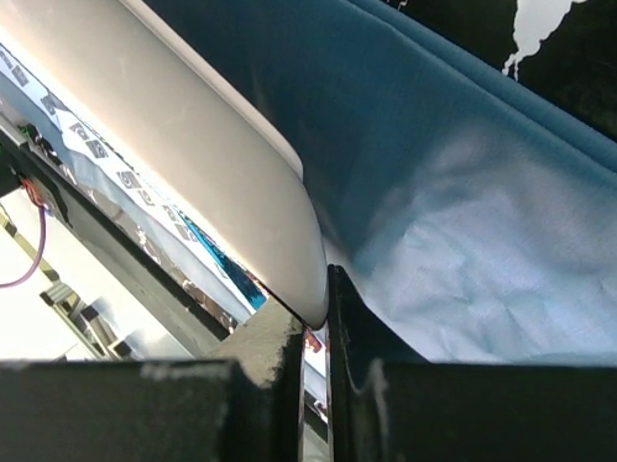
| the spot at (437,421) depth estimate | 0.034 m. |
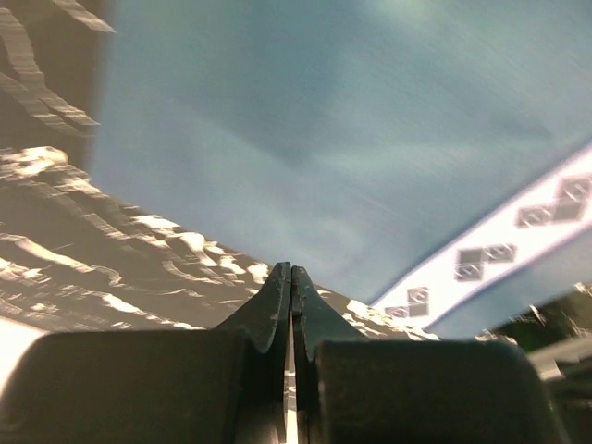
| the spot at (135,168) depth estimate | 0.192 m. |
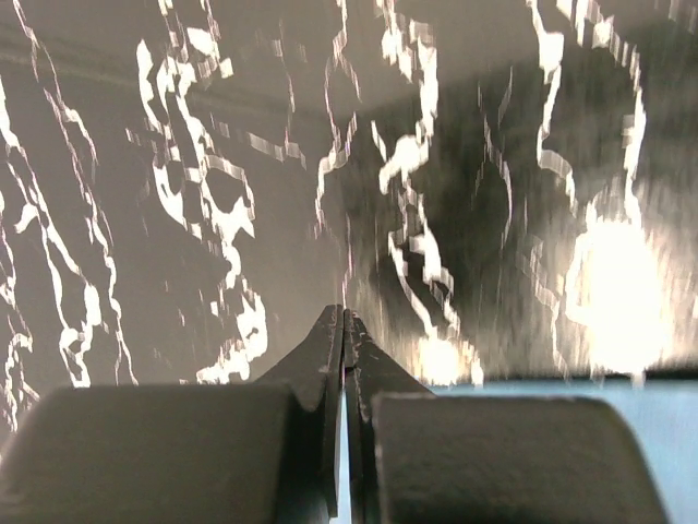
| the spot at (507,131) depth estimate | 0.146 m. |
